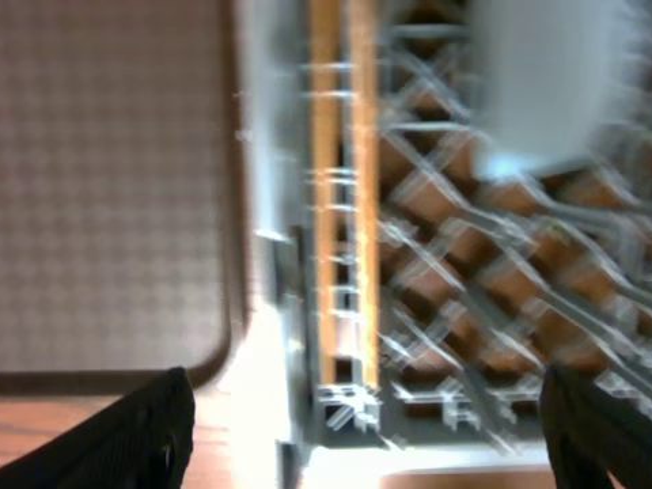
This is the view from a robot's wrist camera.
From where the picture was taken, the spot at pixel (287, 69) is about 21.5cm away.
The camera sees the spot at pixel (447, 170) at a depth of 27.1cm.
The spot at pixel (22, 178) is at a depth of 28.9cm.
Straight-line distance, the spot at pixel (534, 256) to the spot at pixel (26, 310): 33.8cm.
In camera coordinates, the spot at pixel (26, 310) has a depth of 30.5cm.
